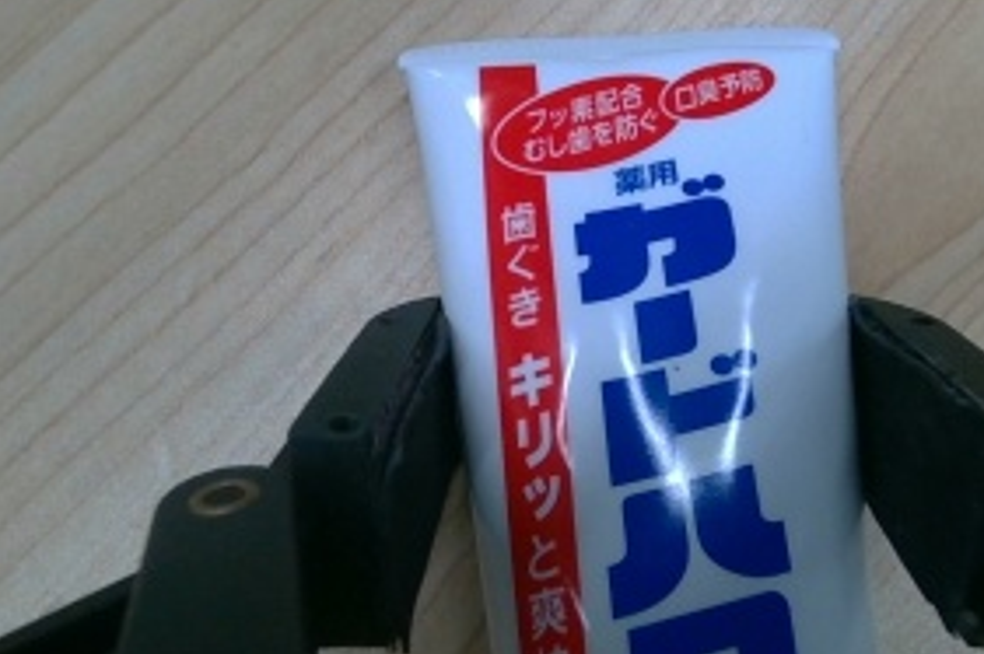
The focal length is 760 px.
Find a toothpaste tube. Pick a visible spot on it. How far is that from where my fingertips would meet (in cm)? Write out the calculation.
Where the fingertips would meet: at (632, 362), depth ≈ 11.4 cm
Toothpaste tube: at (632, 162), depth ≈ 9.6 cm
Forward = object depth - fingertip depth = 9.6 - 11.4 = -1.8 cm
Right of the fingertips ≈ -0.1 cm
Down from the fingertips ≈ -2.6 cm
Straight-line distance = √(forward² + right² + down²) = √((-1.8)² + (-0.1)² + (-2.6)²) = 3.2 cm
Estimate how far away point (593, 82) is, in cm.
9.9
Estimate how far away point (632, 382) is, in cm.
8.7
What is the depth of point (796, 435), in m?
0.080
